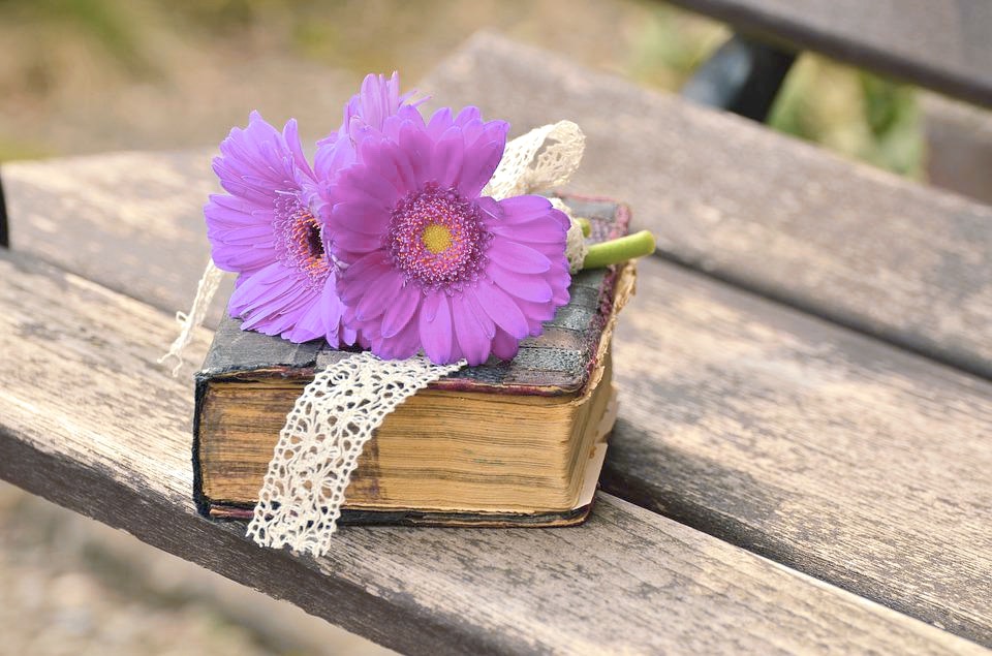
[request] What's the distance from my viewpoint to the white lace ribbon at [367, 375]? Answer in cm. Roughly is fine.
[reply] 60 centimetres
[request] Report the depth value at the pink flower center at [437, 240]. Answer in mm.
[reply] 600 millimetres
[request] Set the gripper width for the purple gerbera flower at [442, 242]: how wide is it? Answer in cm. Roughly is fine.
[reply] 9 centimetres
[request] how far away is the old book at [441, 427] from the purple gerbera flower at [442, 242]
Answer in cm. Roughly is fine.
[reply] 7 centimetres
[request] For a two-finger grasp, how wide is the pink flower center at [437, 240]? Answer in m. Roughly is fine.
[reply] 0.04 metres
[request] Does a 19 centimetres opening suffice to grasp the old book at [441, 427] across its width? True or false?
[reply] true
